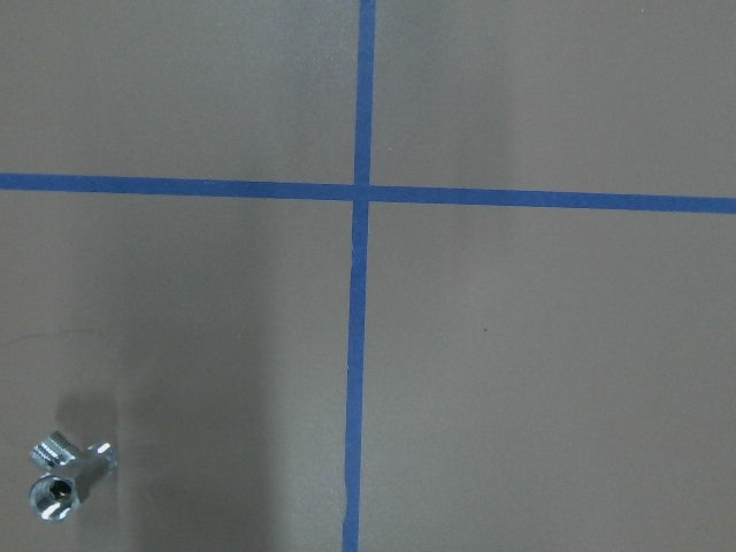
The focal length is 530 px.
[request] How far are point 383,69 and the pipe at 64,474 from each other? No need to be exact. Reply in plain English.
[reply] Measured point to point, point 383,69 and the pipe at 64,474 are 29 centimetres apart.
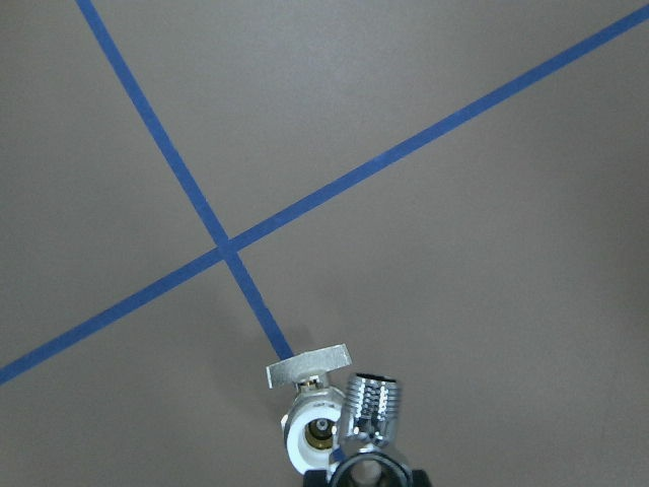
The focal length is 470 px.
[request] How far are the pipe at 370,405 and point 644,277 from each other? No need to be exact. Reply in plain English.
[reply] Measured point to point, the pipe at 370,405 and point 644,277 are 27 centimetres apart.
